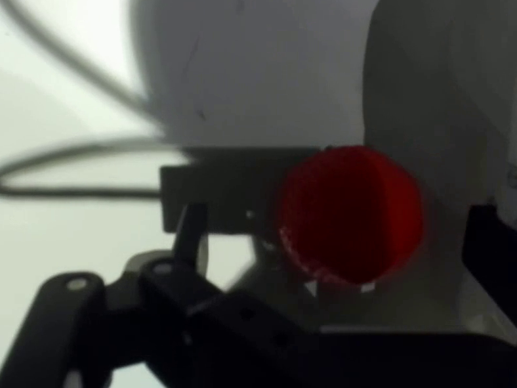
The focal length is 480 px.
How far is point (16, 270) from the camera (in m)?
0.195
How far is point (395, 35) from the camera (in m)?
0.161
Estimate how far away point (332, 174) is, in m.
0.156
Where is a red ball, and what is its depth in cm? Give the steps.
Pixel: (348, 203)
Edge pixels: (344, 147), (353, 284)
Apparent size = √((353 - 344)² + (284 - 147)²) = 137 px
True size ≈ 4.4 cm
Distance from the camera = focal length × true size / apparent size = 480 × 4.4 / 137 = 15.4 cm
